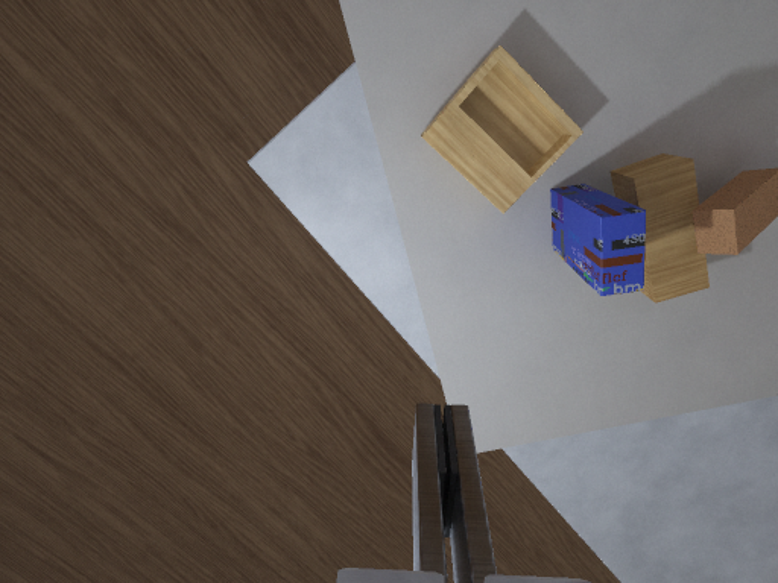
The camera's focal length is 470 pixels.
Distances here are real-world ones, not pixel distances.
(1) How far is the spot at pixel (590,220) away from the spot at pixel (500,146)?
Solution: 5.1 inches.
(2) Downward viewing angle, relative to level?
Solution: 69 degrees.
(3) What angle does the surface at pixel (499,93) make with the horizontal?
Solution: 0 degrees.
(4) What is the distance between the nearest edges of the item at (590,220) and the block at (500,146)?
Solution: 1.1 inches.
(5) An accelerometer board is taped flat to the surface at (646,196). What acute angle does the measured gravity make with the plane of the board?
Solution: 89 degrees.
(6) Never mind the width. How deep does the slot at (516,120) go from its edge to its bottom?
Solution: 1.0 inches.
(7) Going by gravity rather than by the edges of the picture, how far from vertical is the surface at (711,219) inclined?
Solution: 37 degrees.
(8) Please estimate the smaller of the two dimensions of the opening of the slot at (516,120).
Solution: 2.0 inches.
